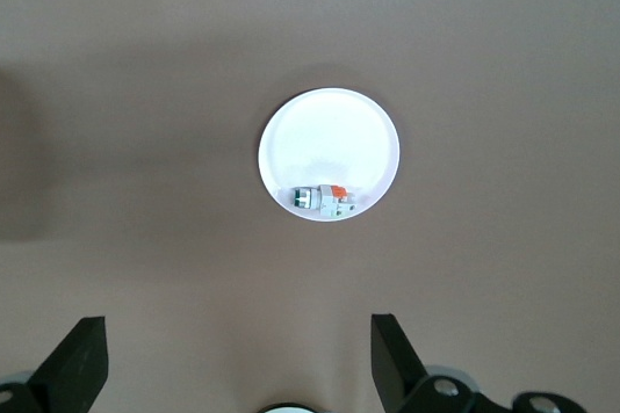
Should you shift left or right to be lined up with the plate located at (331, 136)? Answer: Right.
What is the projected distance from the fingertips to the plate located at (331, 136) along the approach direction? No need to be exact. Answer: 17 in.
